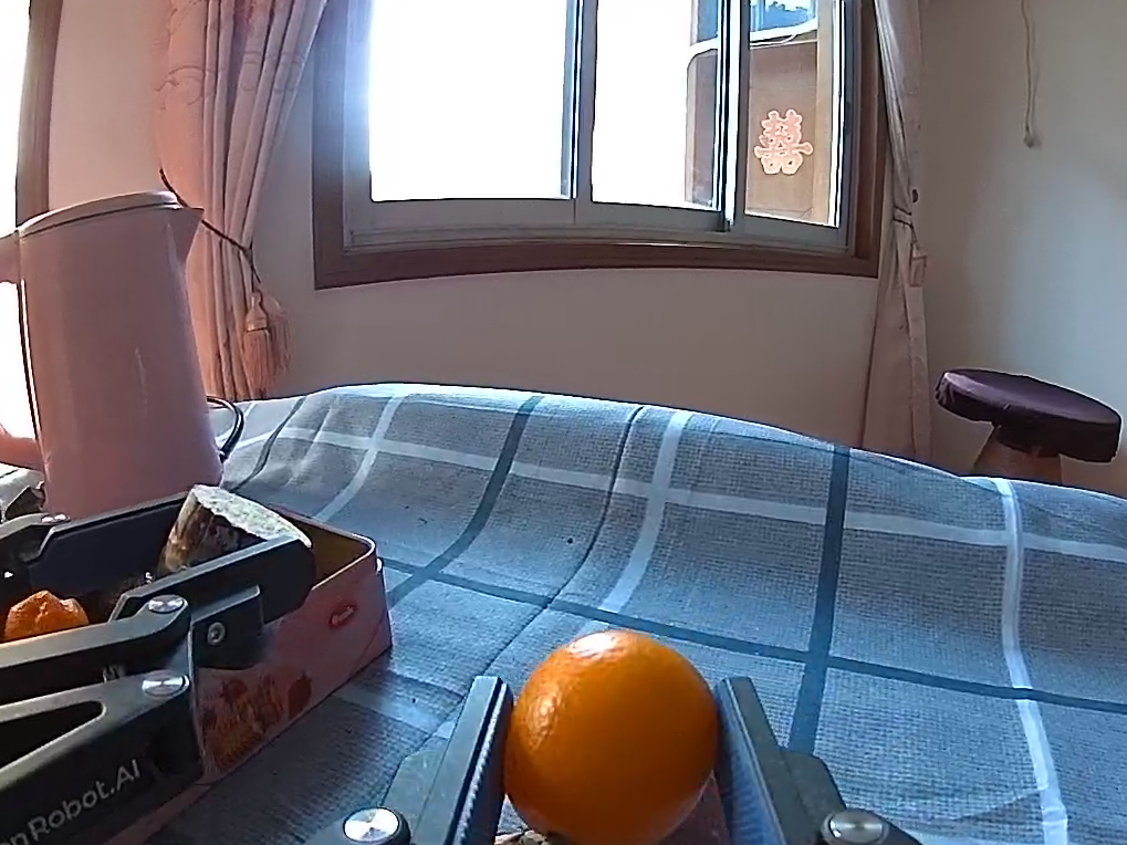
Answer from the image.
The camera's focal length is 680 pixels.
- Find the distance between the blue checked cloth at (x=1013, y=669) and the camera.
1: 29 cm
2: 118 cm
3: 46 cm
4: 74 cm
- 1
- How far should the jaws open to grab the orange at (x=613, y=719)?
1: 3 cm
2: 2 cm
- 1
- If you measured straight from the orange at (x=613, y=719) to the blue checked cloth at (x=1013, y=669) with a ruler, what would you get?
1: 28 cm
2: 55 cm
- 1
